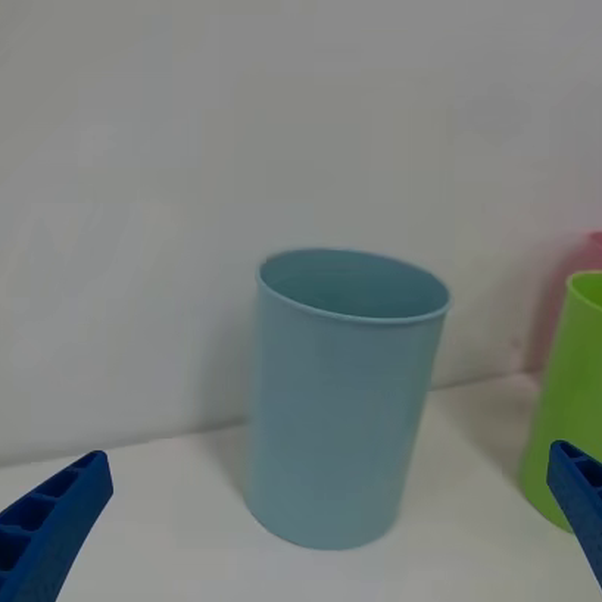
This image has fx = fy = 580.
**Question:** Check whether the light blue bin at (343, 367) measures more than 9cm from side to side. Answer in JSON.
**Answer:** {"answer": true}

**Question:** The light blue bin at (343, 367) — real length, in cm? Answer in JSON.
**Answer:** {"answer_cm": 26}

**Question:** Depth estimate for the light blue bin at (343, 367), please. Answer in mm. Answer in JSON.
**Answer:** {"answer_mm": 425}

